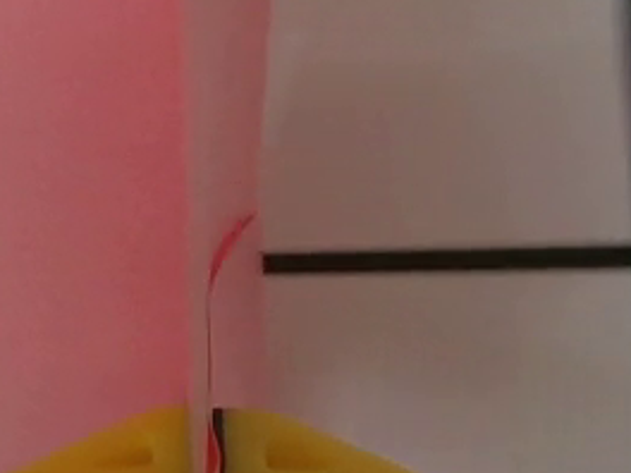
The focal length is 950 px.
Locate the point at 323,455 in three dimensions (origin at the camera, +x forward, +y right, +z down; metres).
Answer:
(0.084, 0.000, 0.018)

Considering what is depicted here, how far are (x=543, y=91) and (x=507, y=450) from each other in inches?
2.19

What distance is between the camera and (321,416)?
0.164 meters

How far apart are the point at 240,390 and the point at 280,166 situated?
4.0 centimetres

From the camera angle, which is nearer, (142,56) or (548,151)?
(548,151)

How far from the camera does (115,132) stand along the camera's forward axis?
17.7cm

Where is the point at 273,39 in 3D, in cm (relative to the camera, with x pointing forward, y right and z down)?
(17.3, -0.8, -3.7)

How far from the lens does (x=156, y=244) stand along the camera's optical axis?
0.176 metres

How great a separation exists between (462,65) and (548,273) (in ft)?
0.119

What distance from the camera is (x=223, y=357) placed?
164 millimetres

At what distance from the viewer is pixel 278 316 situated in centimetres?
16.9

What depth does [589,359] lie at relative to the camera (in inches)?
5.87

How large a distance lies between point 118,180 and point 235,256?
0.028 metres

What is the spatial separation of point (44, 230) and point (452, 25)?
0.087m

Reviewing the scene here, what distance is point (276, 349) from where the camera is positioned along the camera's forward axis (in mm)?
168

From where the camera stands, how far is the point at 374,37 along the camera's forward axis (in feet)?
0.544

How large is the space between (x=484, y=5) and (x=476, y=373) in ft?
0.196

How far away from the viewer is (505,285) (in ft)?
0.507

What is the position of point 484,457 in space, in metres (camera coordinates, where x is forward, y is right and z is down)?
(0.154, 0.025, 0.033)

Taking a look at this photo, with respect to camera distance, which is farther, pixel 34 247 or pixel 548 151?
pixel 34 247
